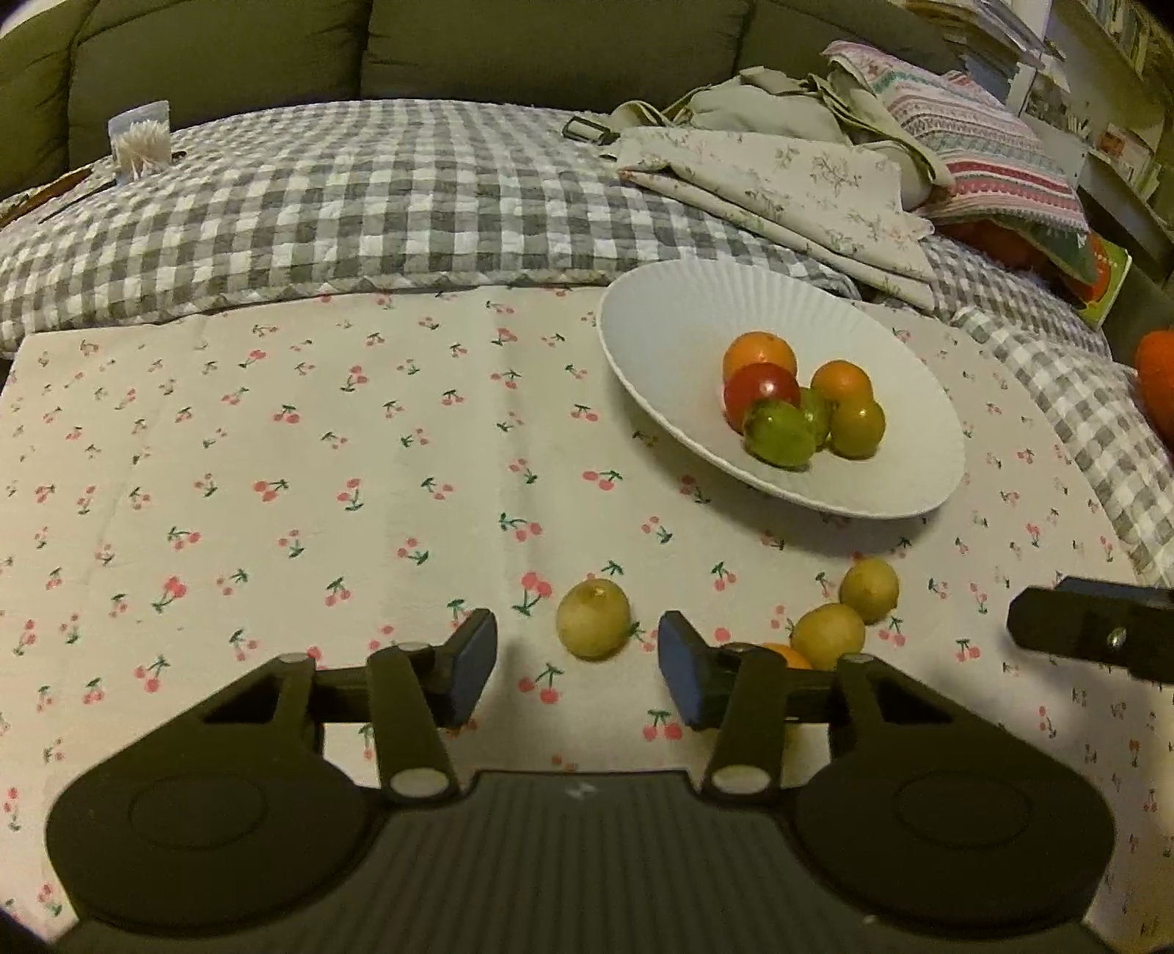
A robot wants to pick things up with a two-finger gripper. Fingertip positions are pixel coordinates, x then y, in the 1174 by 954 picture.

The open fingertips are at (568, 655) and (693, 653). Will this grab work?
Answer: No

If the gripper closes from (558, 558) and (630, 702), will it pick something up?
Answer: Yes

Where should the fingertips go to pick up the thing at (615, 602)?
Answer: [[528, 605], [653, 644]]

